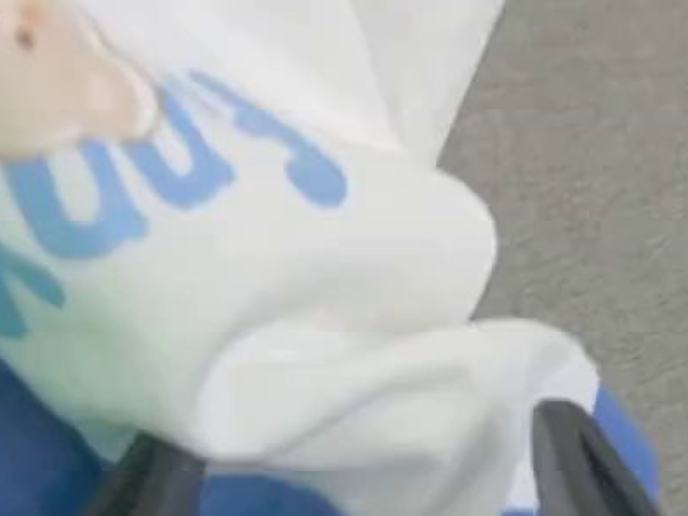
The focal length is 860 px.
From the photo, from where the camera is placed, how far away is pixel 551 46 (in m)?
0.21

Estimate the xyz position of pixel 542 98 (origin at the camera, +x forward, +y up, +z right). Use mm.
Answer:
(208, 37, 47)

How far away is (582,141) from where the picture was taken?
211 millimetres

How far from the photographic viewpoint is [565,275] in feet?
0.64

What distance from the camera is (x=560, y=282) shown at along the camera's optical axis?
0.19m

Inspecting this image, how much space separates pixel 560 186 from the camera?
0.20 metres

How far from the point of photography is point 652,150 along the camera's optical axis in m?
0.22

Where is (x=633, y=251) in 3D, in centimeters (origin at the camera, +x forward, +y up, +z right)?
(20.9, 0.2, 7.0)

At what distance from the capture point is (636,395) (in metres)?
0.20

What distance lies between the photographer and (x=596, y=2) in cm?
22.8

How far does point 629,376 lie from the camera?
0.642 feet
